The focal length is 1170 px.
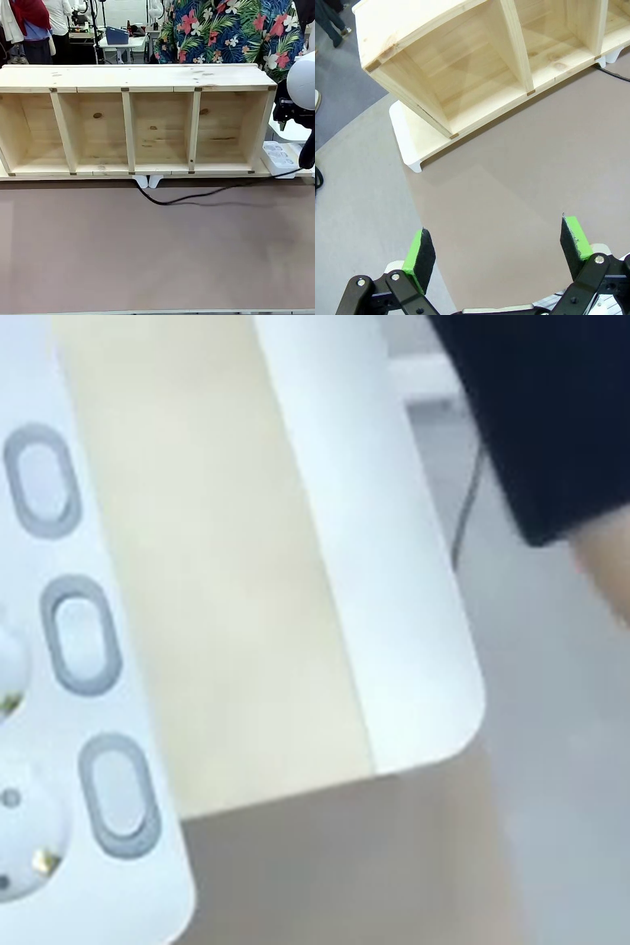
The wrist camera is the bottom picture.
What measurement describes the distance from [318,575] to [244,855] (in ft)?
0.32

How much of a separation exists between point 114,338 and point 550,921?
1.17 metres

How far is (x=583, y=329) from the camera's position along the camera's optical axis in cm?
19.2

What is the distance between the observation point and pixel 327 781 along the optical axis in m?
0.34

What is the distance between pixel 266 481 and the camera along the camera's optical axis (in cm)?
35.8

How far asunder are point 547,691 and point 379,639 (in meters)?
1.12

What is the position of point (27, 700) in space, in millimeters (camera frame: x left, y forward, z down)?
(71, 285, 17)

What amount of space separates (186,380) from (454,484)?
1.13 metres

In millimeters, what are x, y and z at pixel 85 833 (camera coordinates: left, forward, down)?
(56, 282, 50)

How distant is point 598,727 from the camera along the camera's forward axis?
1.45m

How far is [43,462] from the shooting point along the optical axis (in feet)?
0.98

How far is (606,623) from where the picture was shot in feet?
4.88

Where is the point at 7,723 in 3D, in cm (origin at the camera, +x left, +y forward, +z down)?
(7.6, 28.3, 2.3)

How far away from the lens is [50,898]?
277mm

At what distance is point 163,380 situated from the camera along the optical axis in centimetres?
35.6

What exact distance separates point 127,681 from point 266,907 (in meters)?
0.12

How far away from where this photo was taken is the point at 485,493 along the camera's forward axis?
1474mm

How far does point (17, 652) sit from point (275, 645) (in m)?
0.09
